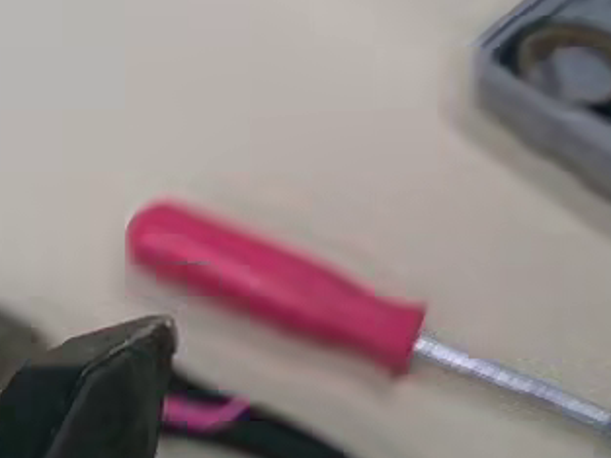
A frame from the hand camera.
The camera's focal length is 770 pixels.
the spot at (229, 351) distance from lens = 0.215 meters
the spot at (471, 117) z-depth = 0.261 meters
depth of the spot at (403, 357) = 0.200 meters
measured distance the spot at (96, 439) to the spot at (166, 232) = 0.142 meters
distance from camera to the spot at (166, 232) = 0.214 meters
